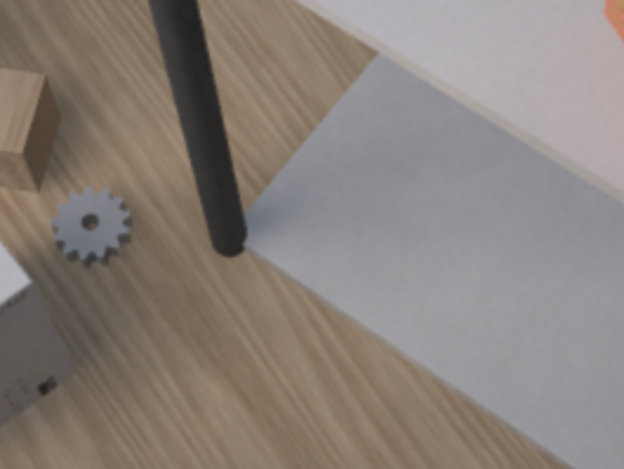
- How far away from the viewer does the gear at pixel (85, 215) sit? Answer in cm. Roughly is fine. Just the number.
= 96
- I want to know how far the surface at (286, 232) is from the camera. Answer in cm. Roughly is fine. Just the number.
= 96
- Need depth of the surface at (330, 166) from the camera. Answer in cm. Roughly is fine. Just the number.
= 97
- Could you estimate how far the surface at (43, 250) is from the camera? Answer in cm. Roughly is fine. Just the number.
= 97
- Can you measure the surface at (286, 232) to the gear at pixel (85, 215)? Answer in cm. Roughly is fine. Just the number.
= 10
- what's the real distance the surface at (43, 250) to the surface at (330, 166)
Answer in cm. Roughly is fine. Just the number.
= 16
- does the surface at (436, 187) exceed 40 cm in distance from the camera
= yes
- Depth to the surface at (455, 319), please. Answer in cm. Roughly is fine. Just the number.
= 93
